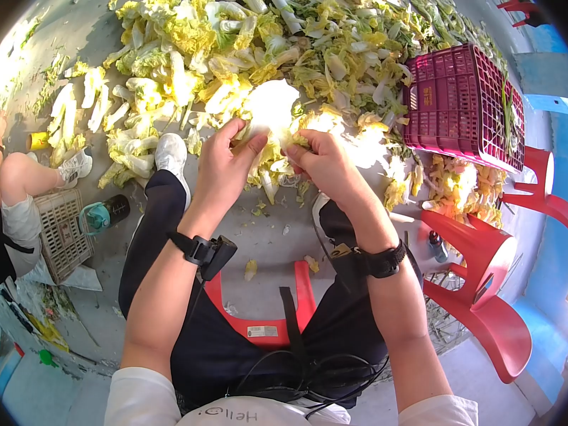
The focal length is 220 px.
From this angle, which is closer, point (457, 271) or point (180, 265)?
point (180, 265)

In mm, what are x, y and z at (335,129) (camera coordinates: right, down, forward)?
(195, -316, 763)

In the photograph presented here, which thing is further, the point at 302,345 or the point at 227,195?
the point at 302,345

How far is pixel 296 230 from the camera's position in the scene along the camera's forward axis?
0.87 metres

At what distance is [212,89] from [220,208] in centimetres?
61.9

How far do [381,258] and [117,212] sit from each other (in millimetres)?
870

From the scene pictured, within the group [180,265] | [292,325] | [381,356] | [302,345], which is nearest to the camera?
[180,265]

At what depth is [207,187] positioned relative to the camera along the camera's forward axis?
266 mm

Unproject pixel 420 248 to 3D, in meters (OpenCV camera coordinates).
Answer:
(0.720, 0.181, 0.977)

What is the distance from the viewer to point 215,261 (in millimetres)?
307

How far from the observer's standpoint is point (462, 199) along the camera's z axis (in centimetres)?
85.8

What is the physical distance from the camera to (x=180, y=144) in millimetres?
687

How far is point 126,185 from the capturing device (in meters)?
0.73

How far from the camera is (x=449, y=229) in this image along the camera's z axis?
77.6cm

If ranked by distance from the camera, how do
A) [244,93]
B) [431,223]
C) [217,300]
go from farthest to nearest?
[431,223]
[244,93]
[217,300]

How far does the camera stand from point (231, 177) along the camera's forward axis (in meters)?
0.27

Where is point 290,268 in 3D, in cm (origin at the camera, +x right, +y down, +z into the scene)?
(2.7, 23.4, 90.7)

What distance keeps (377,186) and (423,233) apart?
1.317 feet

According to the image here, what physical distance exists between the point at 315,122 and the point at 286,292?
22.96 inches

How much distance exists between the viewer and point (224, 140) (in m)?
0.27

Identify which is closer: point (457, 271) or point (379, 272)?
point (379, 272)

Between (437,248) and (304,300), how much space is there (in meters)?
0.86

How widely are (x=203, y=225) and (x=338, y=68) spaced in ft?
2.40
